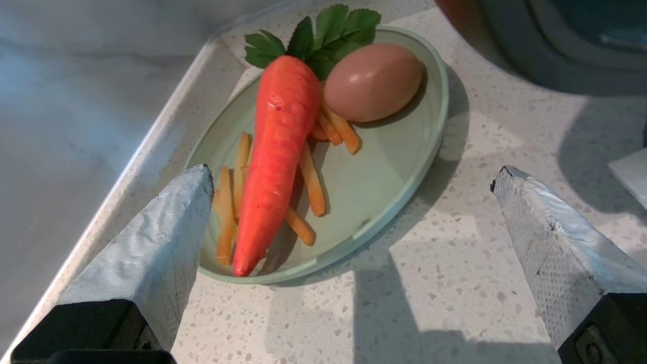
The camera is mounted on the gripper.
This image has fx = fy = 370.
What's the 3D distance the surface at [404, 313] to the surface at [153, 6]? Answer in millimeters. 353 millimeters
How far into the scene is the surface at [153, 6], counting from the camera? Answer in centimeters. 35.3 centimeters
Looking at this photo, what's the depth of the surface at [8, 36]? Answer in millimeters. 257 millimeters
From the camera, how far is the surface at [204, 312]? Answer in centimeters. 23.0 centimeters
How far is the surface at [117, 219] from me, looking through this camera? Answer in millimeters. 291 millimeters
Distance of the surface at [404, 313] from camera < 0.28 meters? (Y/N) Y
